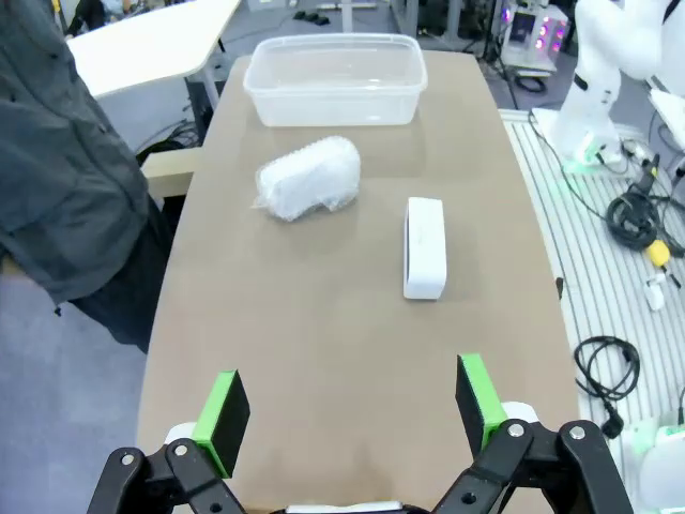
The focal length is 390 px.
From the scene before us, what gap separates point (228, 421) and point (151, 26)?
1.423m

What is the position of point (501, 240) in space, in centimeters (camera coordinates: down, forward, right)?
(-3.5, 57.6, 24.4)

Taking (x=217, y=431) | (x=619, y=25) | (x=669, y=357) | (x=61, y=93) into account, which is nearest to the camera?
(x=217, y=431)

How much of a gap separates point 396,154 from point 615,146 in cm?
63.5

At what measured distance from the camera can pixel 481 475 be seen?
2.93 inches

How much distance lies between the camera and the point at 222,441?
0.110 meters

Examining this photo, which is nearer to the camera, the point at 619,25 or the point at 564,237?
the point at 619,25

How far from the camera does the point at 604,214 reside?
0.766 metres

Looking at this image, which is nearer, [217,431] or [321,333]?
[217,431]

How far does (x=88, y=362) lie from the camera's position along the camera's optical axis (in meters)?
1.406

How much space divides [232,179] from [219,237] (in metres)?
0.122

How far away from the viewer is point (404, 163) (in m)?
0.659

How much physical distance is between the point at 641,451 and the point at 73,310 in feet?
6.873

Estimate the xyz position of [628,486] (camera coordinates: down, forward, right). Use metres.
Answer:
(0.396, 0.471, 0.501)

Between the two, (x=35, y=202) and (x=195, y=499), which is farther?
(x=35, y=202)

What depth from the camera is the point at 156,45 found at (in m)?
0.958

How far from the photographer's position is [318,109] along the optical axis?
0.663m

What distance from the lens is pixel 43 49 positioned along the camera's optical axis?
37.8cm

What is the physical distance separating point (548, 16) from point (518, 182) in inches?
89.78

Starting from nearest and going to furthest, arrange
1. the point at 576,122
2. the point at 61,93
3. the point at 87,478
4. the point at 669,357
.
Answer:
1. the point at 61,93
2. the point at 669,357
3. the point at 576,122
4. the point at 87,478

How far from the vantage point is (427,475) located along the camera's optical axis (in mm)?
411

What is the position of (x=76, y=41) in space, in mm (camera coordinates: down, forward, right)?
(-895, 1115, -1087)

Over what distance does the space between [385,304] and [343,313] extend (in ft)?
0.195
